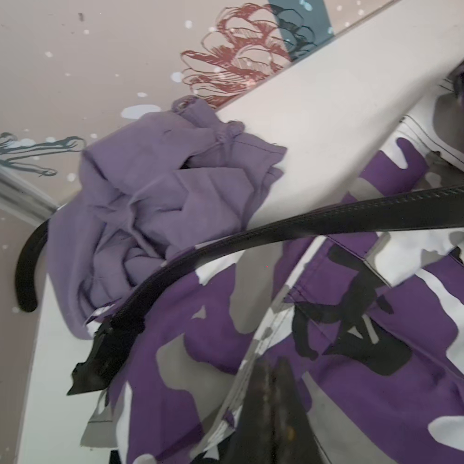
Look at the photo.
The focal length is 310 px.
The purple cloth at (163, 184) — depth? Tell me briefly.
Estimated at 34.9 cm.

